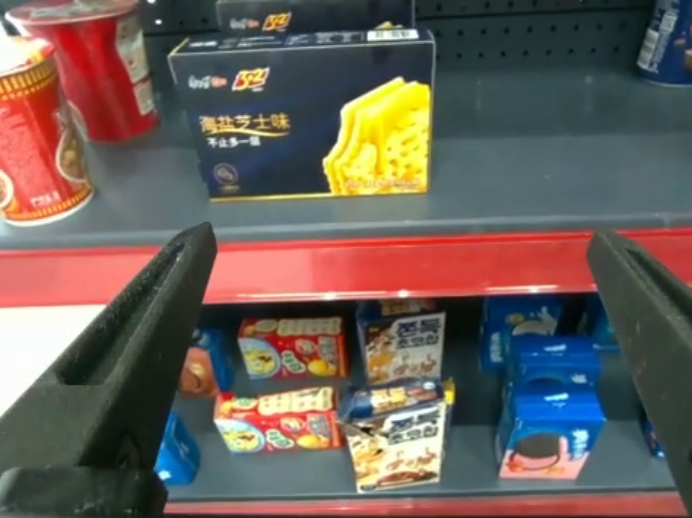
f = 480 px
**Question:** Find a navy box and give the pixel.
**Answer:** <316, 113>

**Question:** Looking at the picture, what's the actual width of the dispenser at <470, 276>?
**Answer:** Dispenser not visible

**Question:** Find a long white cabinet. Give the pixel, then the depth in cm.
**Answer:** Not in the image

